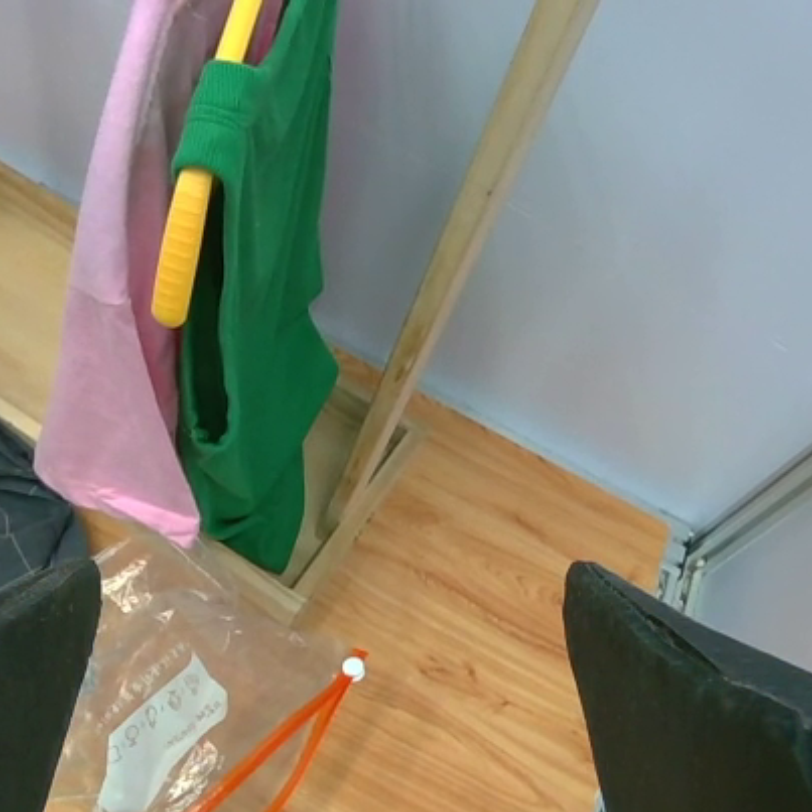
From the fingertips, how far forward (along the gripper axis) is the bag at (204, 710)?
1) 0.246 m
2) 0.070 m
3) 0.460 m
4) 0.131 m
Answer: 4)
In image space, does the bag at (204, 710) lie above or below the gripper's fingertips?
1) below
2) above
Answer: 1)
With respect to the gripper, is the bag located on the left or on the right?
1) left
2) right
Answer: 1)
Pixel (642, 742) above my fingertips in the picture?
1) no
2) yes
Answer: 1)
